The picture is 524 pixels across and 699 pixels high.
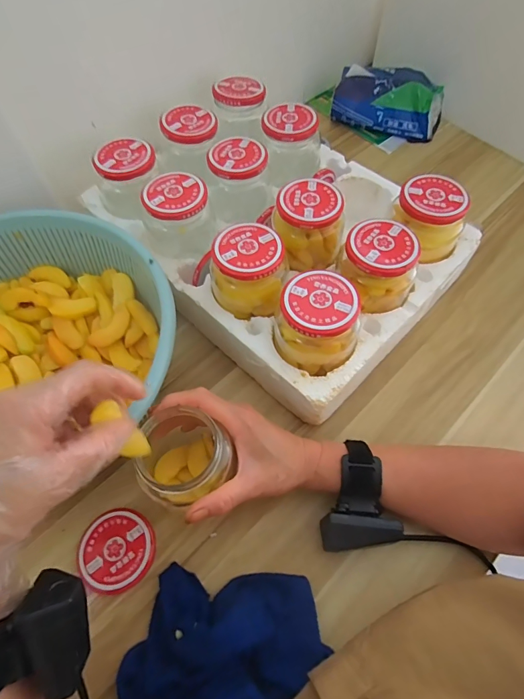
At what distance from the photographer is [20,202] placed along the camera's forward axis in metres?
0.675

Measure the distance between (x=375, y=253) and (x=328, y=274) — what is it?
0.054 metres

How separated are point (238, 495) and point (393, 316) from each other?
24.1 centimetres

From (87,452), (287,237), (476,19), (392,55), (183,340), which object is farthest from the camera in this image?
(392,55)

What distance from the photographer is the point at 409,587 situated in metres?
0.363

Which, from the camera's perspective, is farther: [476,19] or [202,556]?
[476,19]

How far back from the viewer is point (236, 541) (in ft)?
1.229

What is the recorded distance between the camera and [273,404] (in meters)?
0.439

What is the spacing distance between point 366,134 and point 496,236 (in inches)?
11.52

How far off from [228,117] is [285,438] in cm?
44.6

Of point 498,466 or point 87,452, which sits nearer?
point 87,452

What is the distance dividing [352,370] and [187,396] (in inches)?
6.35

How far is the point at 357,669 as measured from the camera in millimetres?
254

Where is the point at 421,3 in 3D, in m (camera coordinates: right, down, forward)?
(0.265, -0.572, 0.648)

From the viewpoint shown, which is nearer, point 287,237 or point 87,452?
point 87,452

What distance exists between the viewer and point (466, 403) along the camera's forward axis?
17.36 inches

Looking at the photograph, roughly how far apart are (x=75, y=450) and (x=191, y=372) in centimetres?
23.4

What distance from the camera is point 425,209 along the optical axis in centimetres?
40.7

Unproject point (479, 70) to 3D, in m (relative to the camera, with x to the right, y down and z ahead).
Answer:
(0.358, -0.459, 0.644)

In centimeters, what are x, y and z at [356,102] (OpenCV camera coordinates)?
(15.9, -41.5, 65.7)

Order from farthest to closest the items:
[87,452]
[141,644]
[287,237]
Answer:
[287,237]
[141,644]
[87,452]

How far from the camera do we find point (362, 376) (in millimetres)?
456

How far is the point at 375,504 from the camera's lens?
1.183ft
